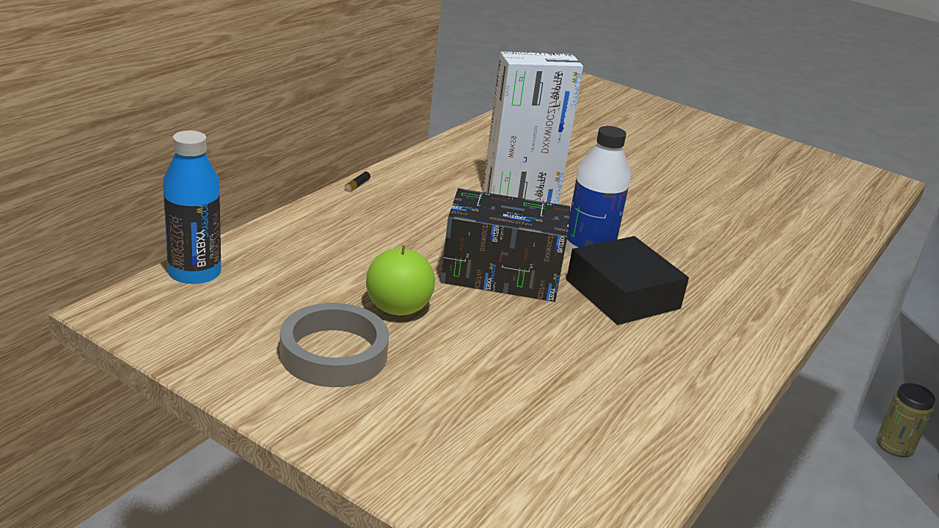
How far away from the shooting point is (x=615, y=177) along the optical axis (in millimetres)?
1057

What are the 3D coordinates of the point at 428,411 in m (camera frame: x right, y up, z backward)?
(-0.036, -0.128, -0.853)

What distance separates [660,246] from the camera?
1.158m

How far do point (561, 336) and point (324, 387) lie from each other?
247mm

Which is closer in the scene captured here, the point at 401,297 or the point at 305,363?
the point at 305,363

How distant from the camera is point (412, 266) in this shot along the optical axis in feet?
3.097

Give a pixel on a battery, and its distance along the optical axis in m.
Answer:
[357,181], 1.197 m

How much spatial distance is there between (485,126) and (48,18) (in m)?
0.585

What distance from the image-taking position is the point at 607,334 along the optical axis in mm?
987

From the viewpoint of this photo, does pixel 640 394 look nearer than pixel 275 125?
Yes

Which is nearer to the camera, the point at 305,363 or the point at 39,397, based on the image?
the point at 305,363

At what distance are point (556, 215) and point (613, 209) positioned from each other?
0.280 ft

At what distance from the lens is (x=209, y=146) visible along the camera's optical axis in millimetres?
1432

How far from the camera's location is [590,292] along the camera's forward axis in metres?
1.032

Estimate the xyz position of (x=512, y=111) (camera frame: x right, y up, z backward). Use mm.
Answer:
(50, 176, -1141)

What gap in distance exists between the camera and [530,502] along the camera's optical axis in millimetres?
771

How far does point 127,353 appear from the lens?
2.872ft

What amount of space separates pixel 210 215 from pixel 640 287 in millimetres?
430
